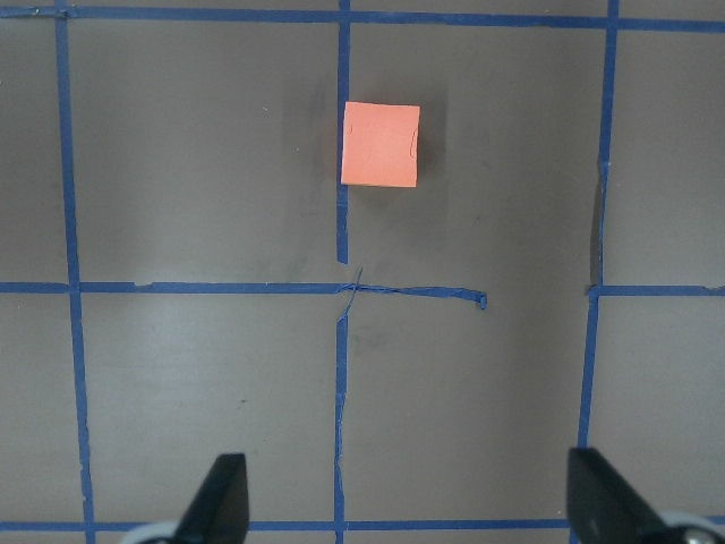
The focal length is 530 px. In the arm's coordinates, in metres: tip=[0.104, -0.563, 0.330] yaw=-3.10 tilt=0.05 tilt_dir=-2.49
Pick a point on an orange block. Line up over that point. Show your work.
Orange block: at (381, 133)
Going straight down, the gripper lands at: (367, 308)
Error right in the picture ≈ 0.014 m
Error up in the picture ≈ 0.151 m
Picture right, in the arm's axes = (cos(yaw), sin(yaw)) = (cos(-3.10), sin(-3.10)) = (-0.999, -0.042)
Picture up, in the arm's axes = (-sin(yaw), cos(yaw)) = (0.042, -0.999)
Move = error right × picture right + error up × picture up = 0.014 × (-0.999, -0.042) + 0.151 × (0.042, -0.999) = (-0.008, -0.151) m
New position = tip + move = (0.104, -0.563) + (-0.008, -0.151) = (0.096, -0.714) m
Distance to move = √((-0.008)² + (-0.151)²) = 0.151 m
Lined up before moving (within 0.02 m)? 0.151 ≥ 0.02, so no
